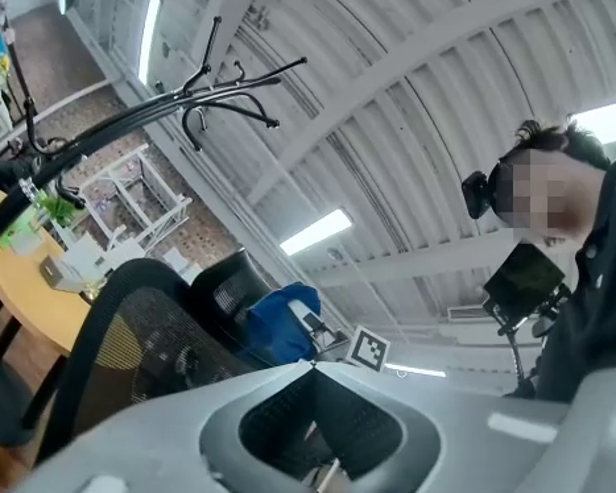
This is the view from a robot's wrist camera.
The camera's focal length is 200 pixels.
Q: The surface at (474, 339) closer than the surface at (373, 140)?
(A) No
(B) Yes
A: (A)
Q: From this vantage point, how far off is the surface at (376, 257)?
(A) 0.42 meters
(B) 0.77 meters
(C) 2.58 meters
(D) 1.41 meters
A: (C)
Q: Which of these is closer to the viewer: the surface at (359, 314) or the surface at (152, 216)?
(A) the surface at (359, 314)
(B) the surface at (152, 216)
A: (B)
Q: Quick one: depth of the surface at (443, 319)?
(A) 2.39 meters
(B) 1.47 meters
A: (A)
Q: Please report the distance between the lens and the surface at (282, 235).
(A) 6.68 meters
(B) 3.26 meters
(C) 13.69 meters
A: (B)
